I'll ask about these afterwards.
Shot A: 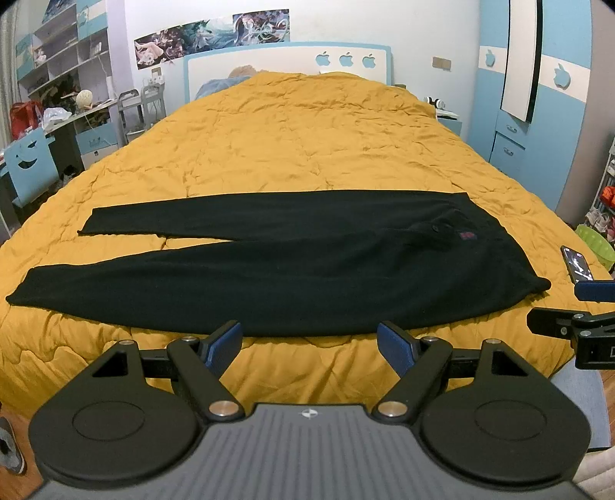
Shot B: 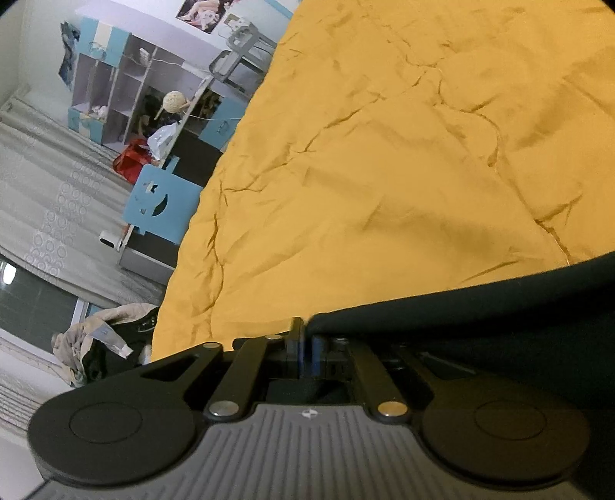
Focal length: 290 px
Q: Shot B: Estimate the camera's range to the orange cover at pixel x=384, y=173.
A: 0.7 ft.
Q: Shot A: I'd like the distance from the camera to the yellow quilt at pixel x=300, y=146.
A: 2.9 ft.
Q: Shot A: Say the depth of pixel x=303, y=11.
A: 4.8 ft.
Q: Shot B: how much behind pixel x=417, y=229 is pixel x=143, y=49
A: 3.2 ft.
